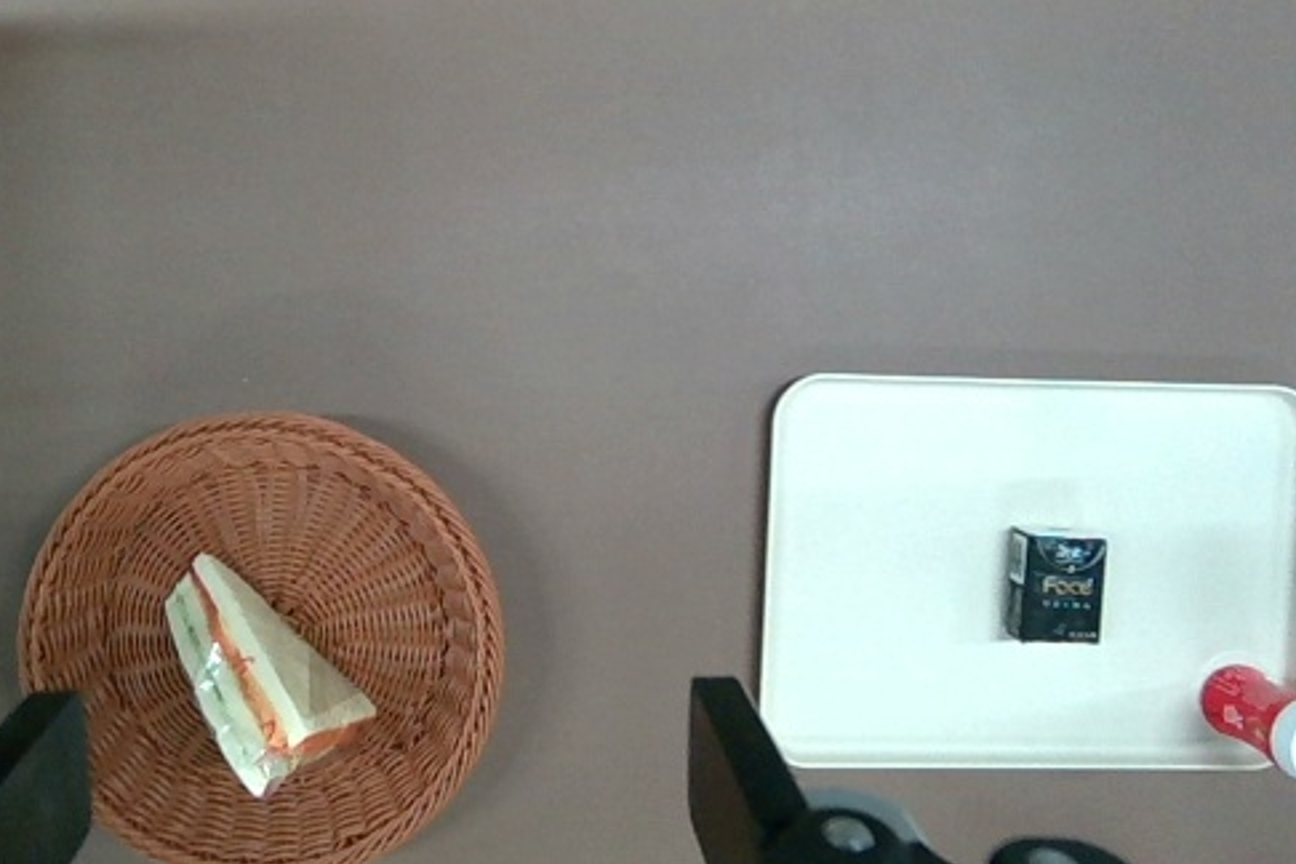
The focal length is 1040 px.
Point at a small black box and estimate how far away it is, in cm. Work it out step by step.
Position in the image: (1057, 566)
Opposite edges: (1056, 529), (1056, 641)
Size in the image = 641 - 529 = 112 px
Real size ≈ 7.4 cm
Depth = focal length * real size / size in the image = 1040 * 7.4 / 112 = 68.7 cm
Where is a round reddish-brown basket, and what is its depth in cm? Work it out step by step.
Position in the image: (345, 537)
Opposite edges: (152, 439), (383, 851)
Size in the image = sqrt((383 - 152)^2 + (851 - 439)^2) = 472 px
Real size ≈ 29.1 cm
Depth = focal length * real size / size in the image = 1040 * 29.1 / 472 = 64.1 cm
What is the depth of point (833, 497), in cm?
68.8
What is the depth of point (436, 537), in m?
0.65
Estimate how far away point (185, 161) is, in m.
0.66
